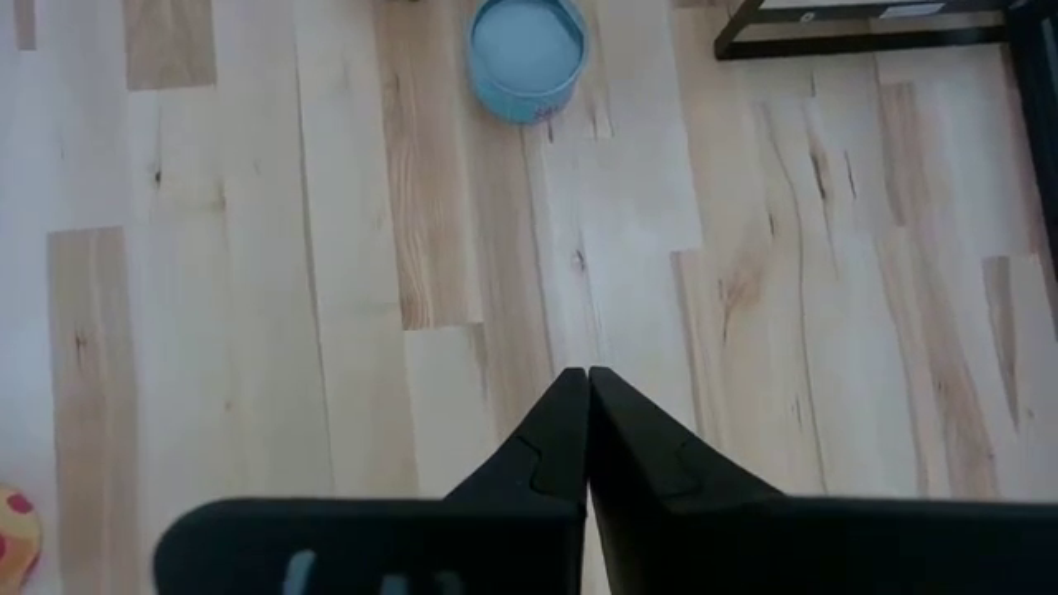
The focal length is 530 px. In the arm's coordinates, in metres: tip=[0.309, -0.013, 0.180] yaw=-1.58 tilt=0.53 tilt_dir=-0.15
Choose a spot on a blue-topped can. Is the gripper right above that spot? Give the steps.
Blue-topped can: at (526, 35)
Where the gripper would land: (525, 388)
Gap right in the picture ≈ -0.003 m
Gap up in the picture ≈ 0.189 m
Picture right, in the arm's axes = (cos(yaw), sin(yaw)) = (cos(-1.58), sin(-1.58)) = (-0.009, -1.000)
Picture up, in the arm's axes = (-sin(yaw), cos(yaw)) = (1.000, -0.009)
Move = gap right × picture right + gap up × picture up = -0.003 × (-0.009, -1.000) + 0.189 × (1.000, -0.009) = (0.189, 0.001) m
New position = tip + move = (0.309, -0.013) + (0.189, 0.001) = (0.498, -0.012) m
Distance to move = √(0.189² + 0.001²) = 0.189 m
Lined up (within 0.02 m)? 0.189 ≥ 0.02, so no
